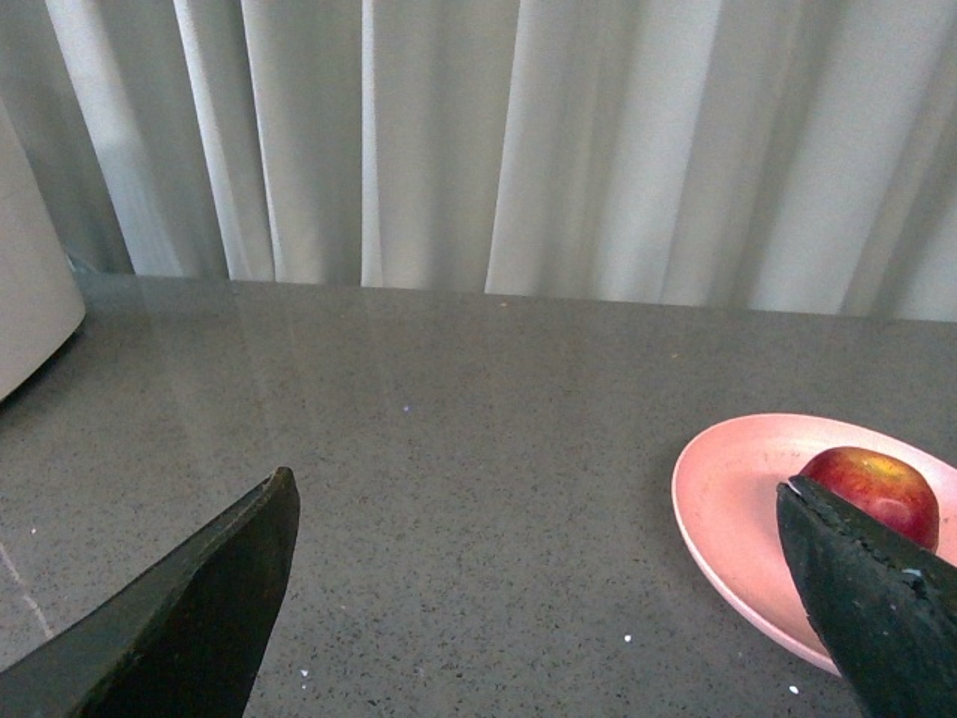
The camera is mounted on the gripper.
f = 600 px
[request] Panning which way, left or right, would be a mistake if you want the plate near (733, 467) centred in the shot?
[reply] left
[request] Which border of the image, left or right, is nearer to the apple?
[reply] right
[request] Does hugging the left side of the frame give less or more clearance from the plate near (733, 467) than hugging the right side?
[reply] more
